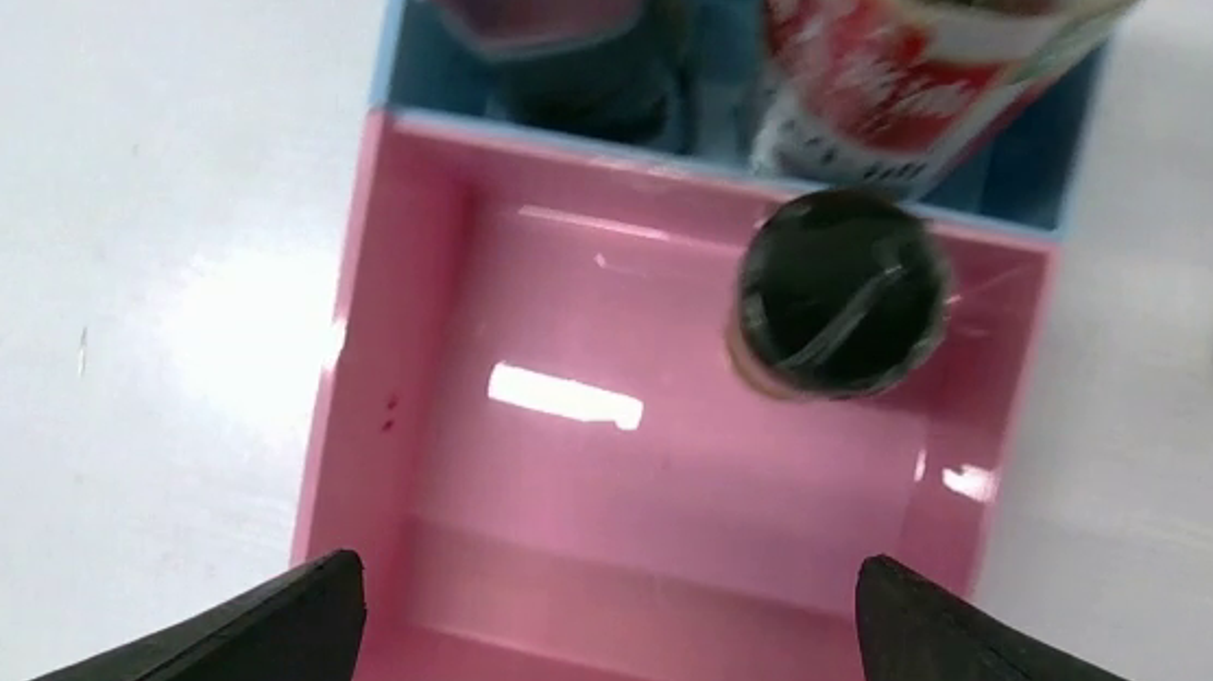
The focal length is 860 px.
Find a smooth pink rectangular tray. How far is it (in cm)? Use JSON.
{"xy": [413, 339], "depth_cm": 25.3}
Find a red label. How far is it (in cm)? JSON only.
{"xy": [904, 55], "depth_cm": 13.2}
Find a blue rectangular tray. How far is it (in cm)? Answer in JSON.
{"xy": [1052, 153], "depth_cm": 20.7}
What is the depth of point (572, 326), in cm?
27.5
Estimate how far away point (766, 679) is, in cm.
27.9
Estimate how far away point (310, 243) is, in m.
0.281
